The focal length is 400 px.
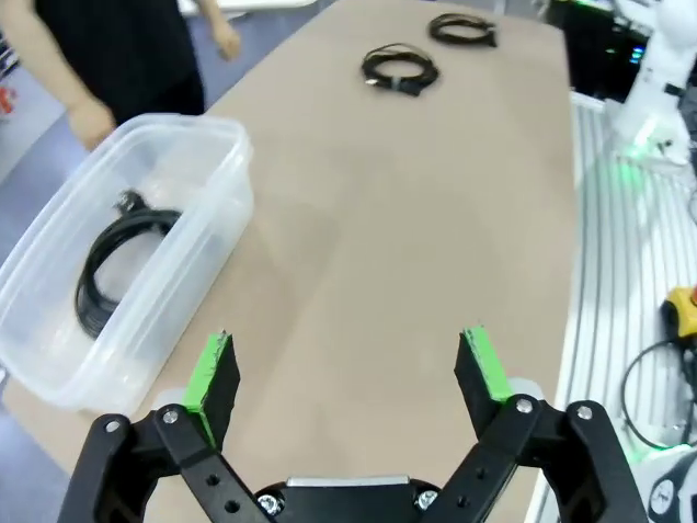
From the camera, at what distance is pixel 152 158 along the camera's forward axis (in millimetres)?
480

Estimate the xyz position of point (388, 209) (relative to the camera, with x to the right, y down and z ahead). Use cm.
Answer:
(4.7, -6.1, 46.5)

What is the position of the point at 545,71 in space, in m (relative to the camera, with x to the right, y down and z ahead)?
(0.385, -0.374, 0.652)

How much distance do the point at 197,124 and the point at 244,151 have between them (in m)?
0.090

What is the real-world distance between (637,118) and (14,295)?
1137 mm

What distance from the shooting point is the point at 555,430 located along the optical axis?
9.1 cm

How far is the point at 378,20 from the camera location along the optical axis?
31.71 inches

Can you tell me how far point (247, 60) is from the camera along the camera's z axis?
236.7cm

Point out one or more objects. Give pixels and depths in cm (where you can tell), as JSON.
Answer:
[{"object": "bin", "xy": [224, 236], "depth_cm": 41.1}, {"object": "cable", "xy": [113, 263]}]

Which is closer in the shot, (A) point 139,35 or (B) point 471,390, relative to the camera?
(B) point 471,390

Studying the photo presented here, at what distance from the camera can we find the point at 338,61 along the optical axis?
2.260ft

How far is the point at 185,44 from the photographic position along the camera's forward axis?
29.76 inches

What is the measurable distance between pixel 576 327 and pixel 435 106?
1.309ft

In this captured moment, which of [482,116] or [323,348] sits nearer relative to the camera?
[323,348]

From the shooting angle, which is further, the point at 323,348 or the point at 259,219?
the point at 259,219

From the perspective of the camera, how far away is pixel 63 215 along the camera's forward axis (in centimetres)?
38.2

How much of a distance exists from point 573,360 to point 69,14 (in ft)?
3.267

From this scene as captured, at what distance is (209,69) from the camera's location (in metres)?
2.360
